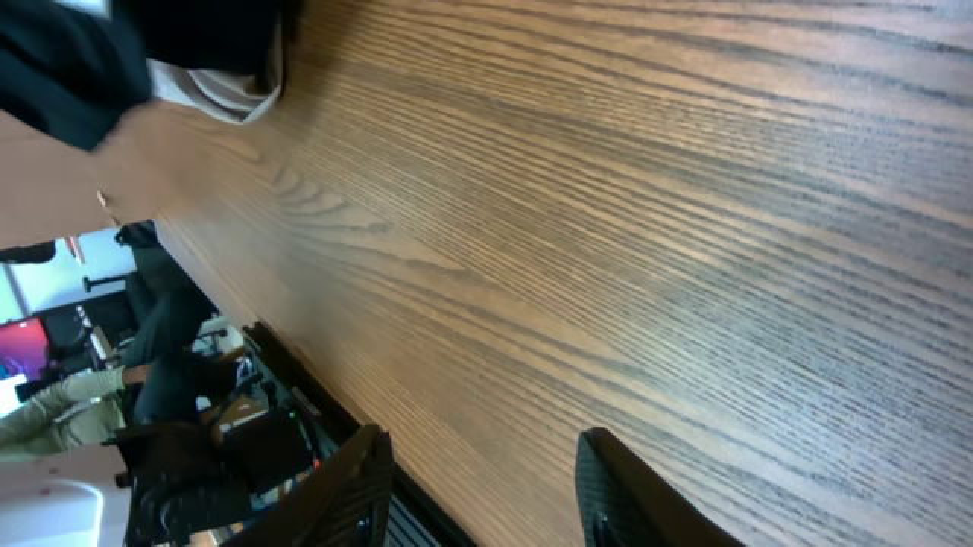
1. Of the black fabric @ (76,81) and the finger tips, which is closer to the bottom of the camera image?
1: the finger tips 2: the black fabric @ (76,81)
1
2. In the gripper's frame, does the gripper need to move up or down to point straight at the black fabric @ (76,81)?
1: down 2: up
2
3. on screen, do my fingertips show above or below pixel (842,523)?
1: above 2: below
1
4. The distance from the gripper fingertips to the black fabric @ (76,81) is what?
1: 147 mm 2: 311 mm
2
